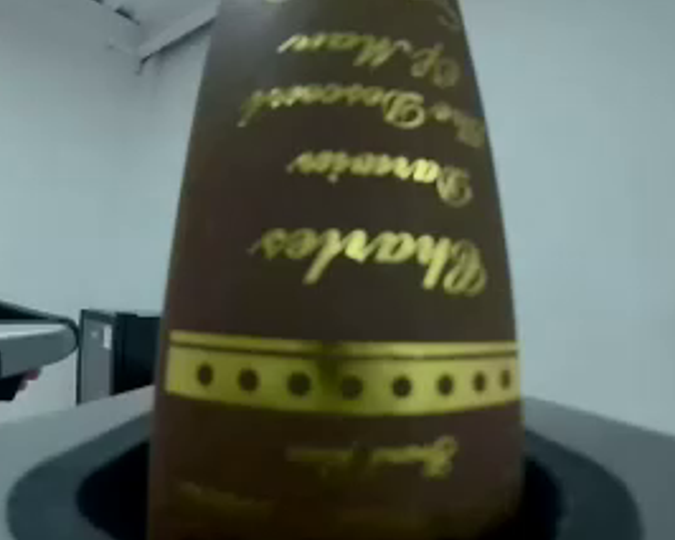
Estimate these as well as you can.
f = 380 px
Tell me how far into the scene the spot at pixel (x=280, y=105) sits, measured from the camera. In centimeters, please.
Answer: 6 cm
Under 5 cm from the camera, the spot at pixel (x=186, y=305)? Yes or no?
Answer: No
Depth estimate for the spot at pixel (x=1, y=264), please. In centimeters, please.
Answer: 143 cm
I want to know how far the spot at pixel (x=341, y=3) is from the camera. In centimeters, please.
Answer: 6 cm
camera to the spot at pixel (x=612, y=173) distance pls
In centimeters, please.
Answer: 98 cm
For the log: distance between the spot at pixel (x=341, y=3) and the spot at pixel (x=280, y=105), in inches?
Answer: 1 in
